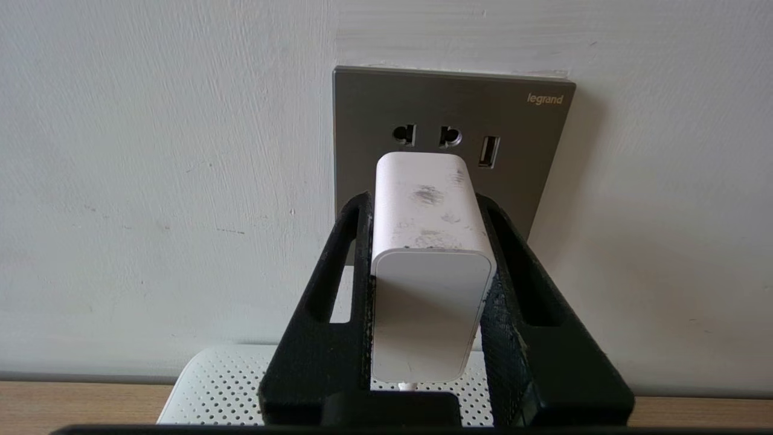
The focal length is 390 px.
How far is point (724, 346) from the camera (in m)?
0.228
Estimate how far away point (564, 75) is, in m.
0.138
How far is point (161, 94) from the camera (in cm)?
14.4
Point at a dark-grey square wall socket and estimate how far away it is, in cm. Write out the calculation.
Position in the image: (453, 109)
Edge pixels: (333, 142), (552, 159)
Span in the image = √((552 - 333)² + (159 - 142)²) = 220 px
Real span ≈ 8.2 cm
Depth = focal length · real span / span in the image = 390 · 8.2 / 220 = 14.5 cm
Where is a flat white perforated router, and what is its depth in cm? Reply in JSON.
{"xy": [217, 386], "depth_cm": 20.1}
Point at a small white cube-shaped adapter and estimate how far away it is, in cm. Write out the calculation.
Position in the image: (426, 271)
Edge pixels: (371, 265), (495, 271)
Span in the image = √((495 - 371)² + (271 - 265)²) = 124 px
Real span ≈ 2.7 cm
Depth = focal length · real span / span in the image = 390 · 2.7 / 124 = 8.5 cm
